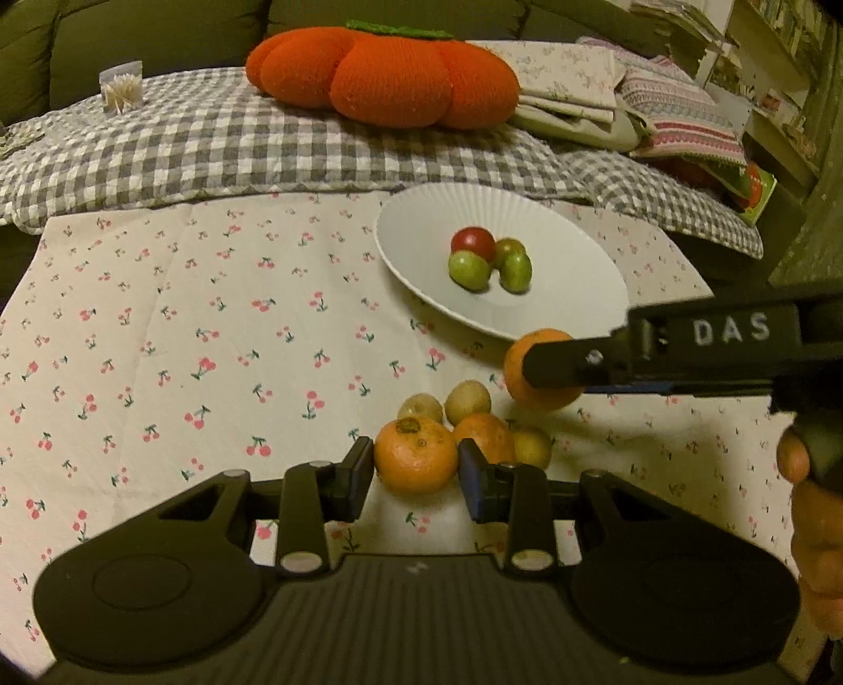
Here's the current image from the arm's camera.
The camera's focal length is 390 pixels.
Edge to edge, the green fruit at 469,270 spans 1.4 inches.
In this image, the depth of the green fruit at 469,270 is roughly 11.4 inches.
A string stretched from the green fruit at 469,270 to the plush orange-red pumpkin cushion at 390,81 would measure 8.8 inches.
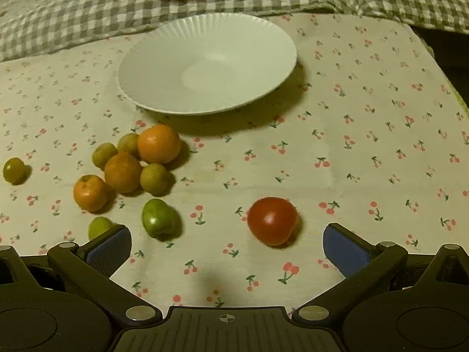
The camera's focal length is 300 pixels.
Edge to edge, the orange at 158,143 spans 1.6 inches.
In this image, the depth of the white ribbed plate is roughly 14.9 inches.
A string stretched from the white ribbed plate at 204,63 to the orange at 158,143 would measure 6.4 inches.
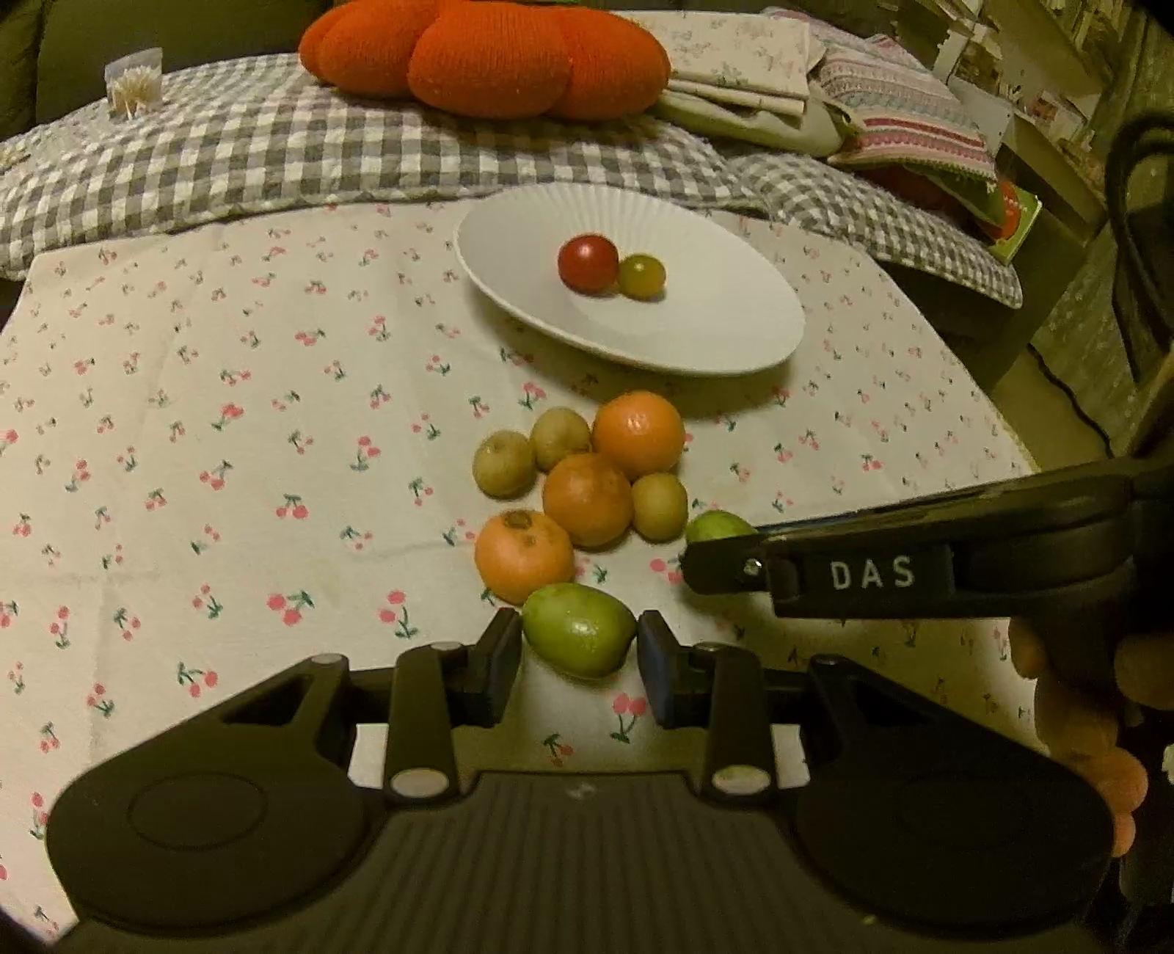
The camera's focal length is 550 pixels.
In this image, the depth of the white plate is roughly 12.9 inches.
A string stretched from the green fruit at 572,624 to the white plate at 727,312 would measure 10.0 inches.
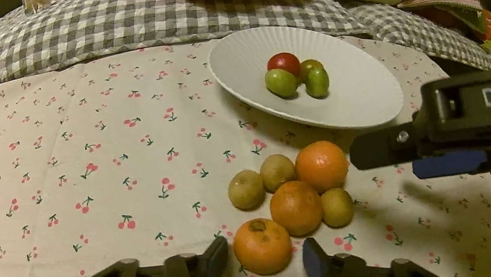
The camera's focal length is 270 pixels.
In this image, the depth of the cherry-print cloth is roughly 8.2 inches.
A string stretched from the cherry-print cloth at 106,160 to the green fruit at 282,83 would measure 7.2 inches.
